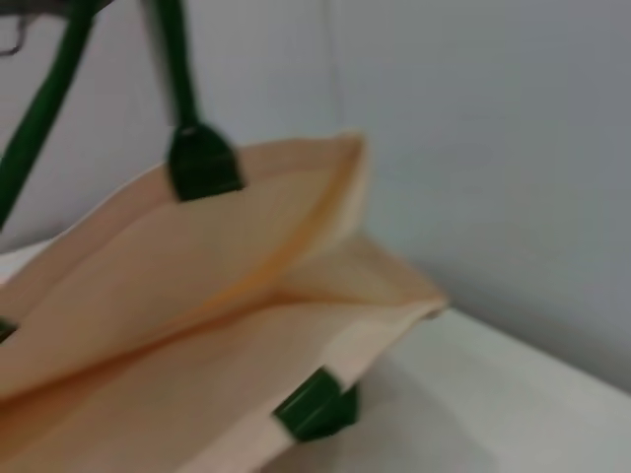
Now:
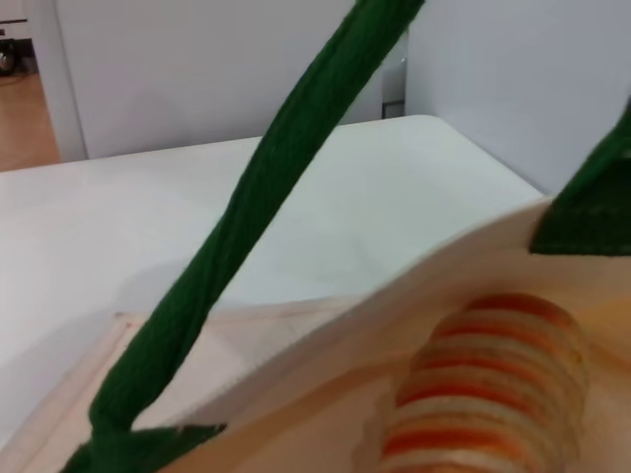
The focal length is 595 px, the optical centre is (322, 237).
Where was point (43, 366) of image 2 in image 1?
out of view
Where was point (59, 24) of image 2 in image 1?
out of view
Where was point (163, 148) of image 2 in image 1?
out of view
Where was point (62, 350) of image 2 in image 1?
out of view
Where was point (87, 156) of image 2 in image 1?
out of view
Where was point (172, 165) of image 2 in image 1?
out of view
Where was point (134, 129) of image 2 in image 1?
out of view
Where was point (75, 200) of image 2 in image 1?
out of view
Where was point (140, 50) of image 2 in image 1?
out of view
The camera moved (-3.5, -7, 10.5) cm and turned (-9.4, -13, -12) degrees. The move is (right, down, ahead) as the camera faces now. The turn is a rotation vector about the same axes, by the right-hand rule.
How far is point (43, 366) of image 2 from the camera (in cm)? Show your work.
Same point in image 1: out of view, so can't triangulate
Depth by eye ≈ 38.2 cm
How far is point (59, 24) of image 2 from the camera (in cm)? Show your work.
Same point in image 1: out of view, so can't triangulate
Depth by eye ≈ 58.9 cm
